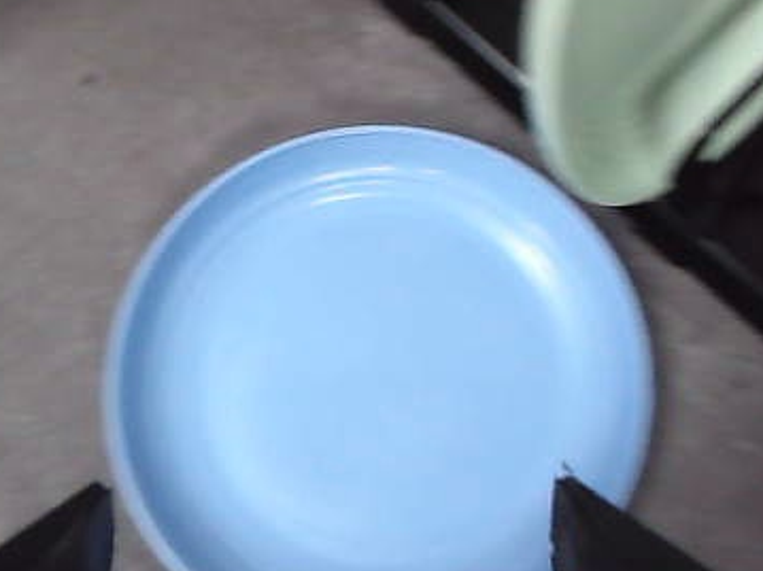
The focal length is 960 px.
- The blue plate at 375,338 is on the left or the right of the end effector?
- Right.
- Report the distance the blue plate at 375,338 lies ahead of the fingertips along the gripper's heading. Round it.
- 24 centimetres.
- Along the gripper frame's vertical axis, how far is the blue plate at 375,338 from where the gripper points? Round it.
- Down by 9 centimetres.
